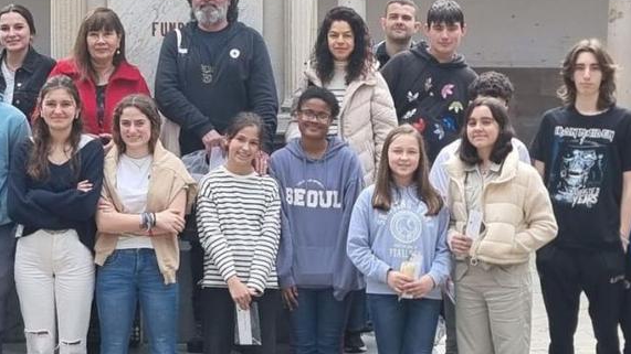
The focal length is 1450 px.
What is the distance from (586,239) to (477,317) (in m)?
0.67

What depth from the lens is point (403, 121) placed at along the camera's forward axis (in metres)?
7.36

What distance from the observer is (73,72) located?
6909 mm

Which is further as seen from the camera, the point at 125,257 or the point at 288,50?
the point at 288,50

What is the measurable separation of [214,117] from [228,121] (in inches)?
2.7

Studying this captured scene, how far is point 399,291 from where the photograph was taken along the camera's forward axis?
6.42m

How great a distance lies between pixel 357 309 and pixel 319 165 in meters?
0.89

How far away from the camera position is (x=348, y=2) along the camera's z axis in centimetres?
1850

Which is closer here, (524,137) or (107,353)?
(107,353)

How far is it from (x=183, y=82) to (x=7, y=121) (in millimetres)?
910

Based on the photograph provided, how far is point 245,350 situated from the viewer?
666cm

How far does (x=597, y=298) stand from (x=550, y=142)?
77 cm

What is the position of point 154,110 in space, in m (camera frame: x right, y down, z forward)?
(-0.73, -0.30, 6.56)

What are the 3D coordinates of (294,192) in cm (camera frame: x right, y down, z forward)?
(-10, 7, 672)

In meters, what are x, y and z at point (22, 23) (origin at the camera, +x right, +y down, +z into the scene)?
(-1.44, -0.76, 7.09)

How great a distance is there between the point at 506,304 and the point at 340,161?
100 cm

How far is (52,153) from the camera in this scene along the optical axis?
6.53 meters

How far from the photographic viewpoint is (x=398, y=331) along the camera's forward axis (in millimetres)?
6561

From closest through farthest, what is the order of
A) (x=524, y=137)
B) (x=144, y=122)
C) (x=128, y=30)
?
1. (x=144, y=122)
2. (x=128, y=30)
3. (x=524, y=137)

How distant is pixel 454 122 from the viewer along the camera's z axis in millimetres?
7335

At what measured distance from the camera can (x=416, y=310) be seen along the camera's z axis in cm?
655

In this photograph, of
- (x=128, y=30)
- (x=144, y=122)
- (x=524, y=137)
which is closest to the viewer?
(x=144, y=122)
